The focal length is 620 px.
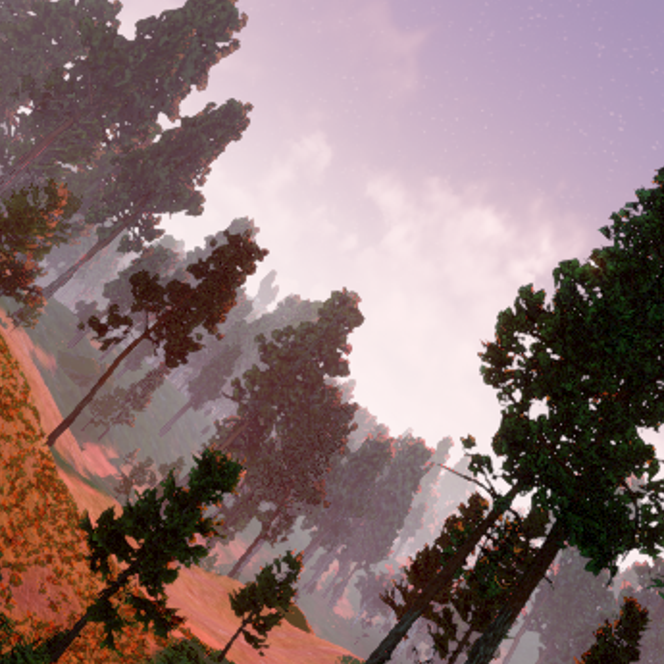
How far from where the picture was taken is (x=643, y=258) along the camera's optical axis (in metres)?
32.8

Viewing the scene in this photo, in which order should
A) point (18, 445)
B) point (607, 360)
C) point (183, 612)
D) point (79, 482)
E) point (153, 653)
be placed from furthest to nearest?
point (79, 482) → point (183, 612) → point (607, 360) → point (153, 653) → point (18, 445)

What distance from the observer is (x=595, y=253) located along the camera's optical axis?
4008 cm

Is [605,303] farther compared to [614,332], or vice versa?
[605,303]

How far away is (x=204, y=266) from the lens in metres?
56.9

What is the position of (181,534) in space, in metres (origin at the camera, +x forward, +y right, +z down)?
(23.05, -5.01, 6.86)

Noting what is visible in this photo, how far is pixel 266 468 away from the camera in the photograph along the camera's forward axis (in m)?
82.8

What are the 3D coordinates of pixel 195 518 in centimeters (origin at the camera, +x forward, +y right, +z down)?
(2344, -465, 647)

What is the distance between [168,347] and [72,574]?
31.6m

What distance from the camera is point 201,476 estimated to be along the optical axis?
25.2 metres

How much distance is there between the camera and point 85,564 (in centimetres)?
2968

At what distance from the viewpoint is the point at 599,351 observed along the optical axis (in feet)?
106

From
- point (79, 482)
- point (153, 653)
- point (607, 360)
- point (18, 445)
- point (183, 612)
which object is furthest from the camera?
point (79, 482)

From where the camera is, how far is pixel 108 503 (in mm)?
47091

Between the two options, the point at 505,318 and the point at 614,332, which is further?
the point at 505,318

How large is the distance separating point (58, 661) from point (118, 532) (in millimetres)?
4847

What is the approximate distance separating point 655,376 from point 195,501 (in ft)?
78.0

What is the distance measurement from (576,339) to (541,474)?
23.3 feet

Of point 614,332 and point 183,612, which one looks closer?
point 614,332

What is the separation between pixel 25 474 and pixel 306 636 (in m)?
38.2

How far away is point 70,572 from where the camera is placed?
91.4ft

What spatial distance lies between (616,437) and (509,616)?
1040 cm

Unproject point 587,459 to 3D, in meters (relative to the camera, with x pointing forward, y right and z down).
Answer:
(30.34, 12.96, 6.16)
